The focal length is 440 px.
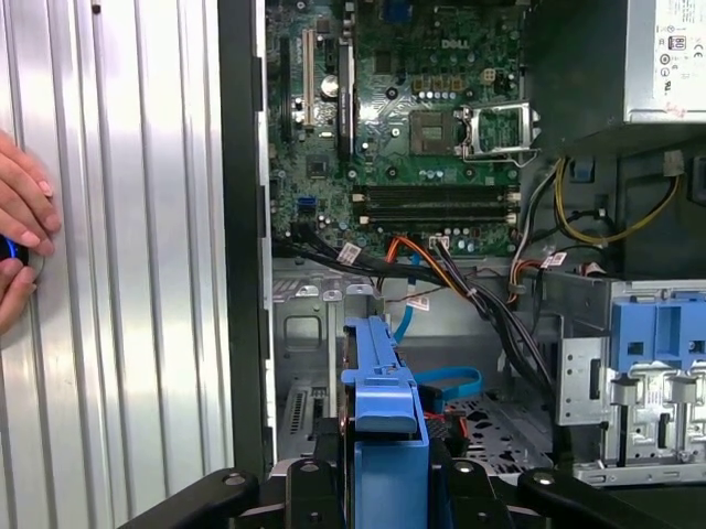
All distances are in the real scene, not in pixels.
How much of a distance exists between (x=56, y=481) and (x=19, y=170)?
31.4 centimetres

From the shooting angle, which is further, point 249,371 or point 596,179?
point 596,179

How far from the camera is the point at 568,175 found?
0.442 metres

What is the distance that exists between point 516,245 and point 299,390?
10.22 inches

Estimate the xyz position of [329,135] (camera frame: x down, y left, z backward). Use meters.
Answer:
(-0.129, 0.021, -0.413)

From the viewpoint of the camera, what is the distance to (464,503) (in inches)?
3.82

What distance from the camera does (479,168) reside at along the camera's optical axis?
1.400ft

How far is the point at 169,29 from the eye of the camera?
1.377ft

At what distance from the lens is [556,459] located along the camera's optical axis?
320 mm

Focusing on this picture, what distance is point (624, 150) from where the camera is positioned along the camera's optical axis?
384 mm

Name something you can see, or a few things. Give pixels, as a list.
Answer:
- blue flat cable [466, 389]

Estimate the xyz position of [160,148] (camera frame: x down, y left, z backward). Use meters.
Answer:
(-0.121, 0.187, -0.427)

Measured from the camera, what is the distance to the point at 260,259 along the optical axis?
0.882 feet

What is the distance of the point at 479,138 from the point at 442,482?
37.6 centimetres

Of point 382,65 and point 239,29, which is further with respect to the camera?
point 382,65

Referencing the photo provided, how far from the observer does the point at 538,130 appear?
1.304 feet

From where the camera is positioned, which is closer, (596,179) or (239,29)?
(239,29)

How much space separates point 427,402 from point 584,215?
0.996 feet
